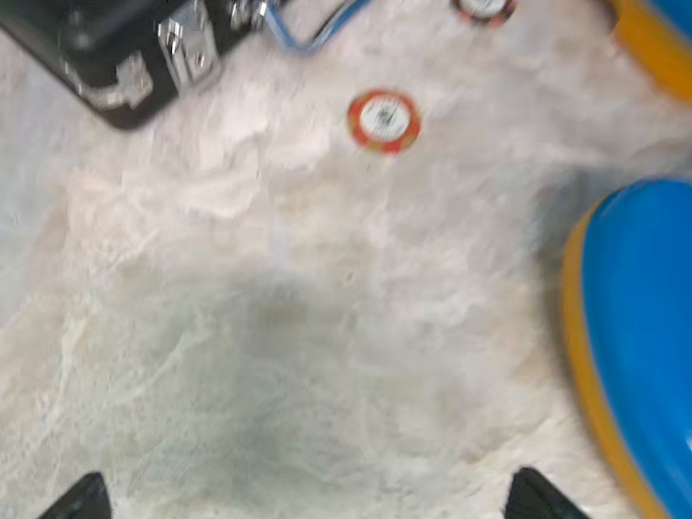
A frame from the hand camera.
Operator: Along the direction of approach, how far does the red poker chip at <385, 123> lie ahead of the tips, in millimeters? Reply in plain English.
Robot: The approach depth from the fingertips to the red poker chip at <385, 123> is about 182 mm.
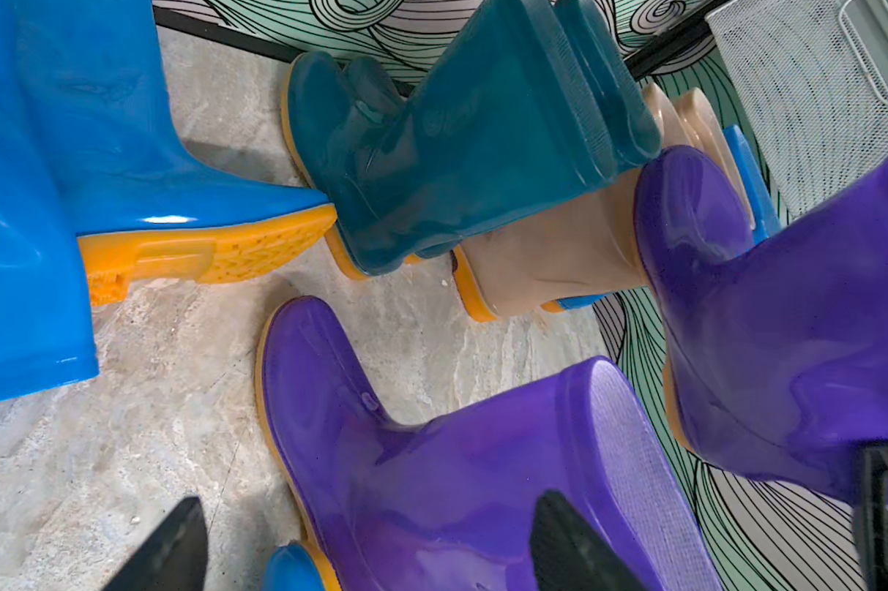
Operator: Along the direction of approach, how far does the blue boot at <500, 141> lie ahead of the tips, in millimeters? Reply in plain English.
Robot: The approach depth from the fingertips to the blue boot at <500, 141> is about 291 mm.
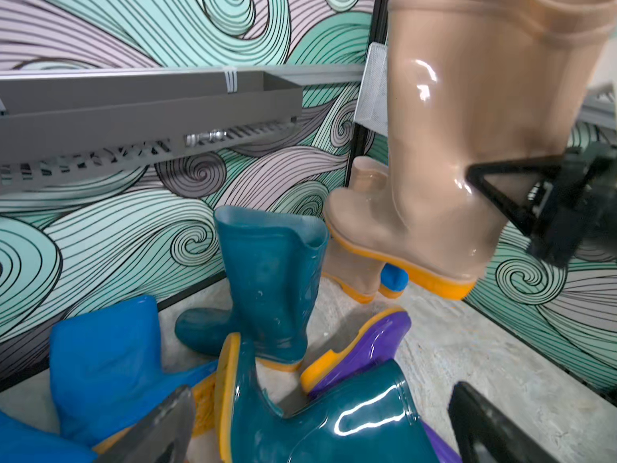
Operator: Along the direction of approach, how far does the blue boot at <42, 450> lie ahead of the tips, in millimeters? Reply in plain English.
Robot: The approach depth from the fingertips to the blue boot at <42, 450> is about 106 mm.
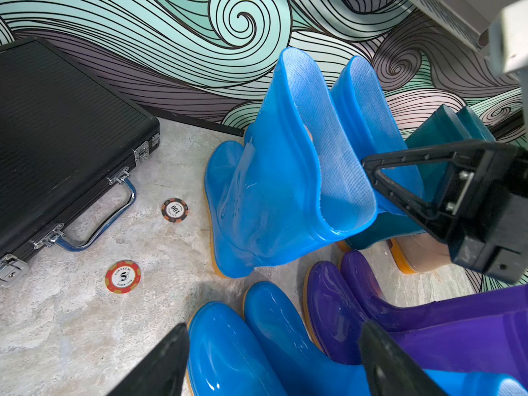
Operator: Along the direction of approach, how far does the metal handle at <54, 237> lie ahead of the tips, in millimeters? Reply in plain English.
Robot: The approach depth from the fingertips to the metal handle at <54, 237> is about 155 mm.
